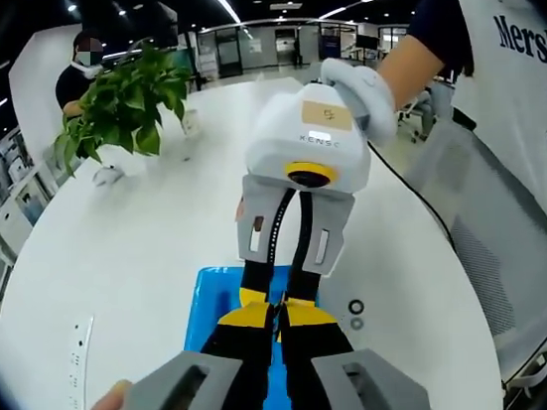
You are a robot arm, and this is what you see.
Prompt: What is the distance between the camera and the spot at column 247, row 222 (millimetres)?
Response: 153 millimetres

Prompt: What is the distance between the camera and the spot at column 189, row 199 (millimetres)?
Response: 379 millimetres

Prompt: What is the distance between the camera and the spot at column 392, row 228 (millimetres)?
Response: 284 millimetres

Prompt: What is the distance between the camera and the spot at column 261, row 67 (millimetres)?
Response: 5054 millimetres

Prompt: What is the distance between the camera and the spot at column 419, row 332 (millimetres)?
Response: 164 millimetres

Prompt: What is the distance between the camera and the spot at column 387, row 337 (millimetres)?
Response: 172 millimetres

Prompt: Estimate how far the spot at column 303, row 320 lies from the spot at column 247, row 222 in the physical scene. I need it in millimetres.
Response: 86 millimetres

